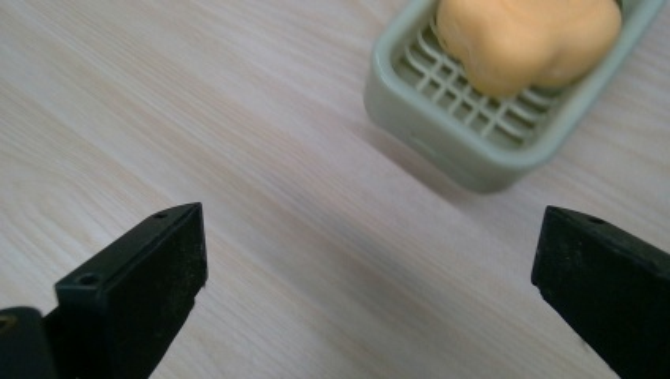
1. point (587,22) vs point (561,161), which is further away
point (561,161)
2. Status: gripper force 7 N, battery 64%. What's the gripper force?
The gripper force is 7 N.
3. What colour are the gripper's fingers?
The gripper's fingers are black.
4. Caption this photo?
A gripper hovers over a pale wood-grain surface near a green dish holding a rounded orange-tan object.
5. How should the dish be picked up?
By its rim, keeping it level.
